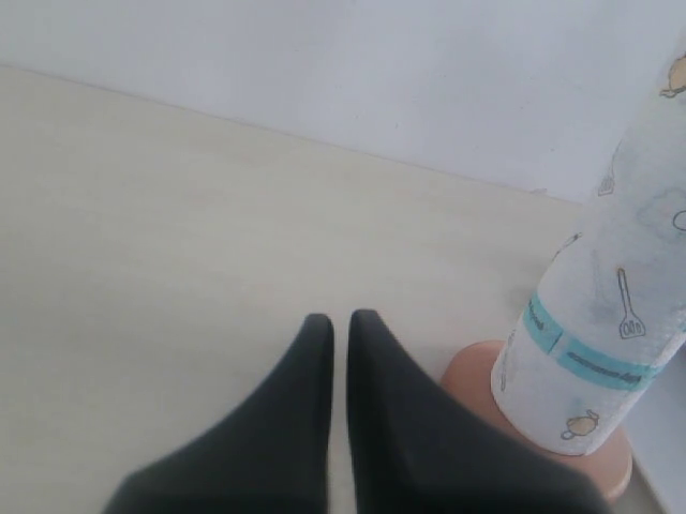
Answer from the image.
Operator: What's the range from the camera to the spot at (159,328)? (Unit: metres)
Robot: 0.353 metres
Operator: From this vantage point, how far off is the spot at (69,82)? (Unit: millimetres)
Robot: 631 millimetres
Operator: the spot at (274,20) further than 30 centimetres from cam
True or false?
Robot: true
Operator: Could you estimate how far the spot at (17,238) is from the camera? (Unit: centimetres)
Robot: 38.8 centimetres
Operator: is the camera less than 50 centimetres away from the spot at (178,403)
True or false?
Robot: true
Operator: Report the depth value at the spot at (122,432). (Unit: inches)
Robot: 11.3 inches
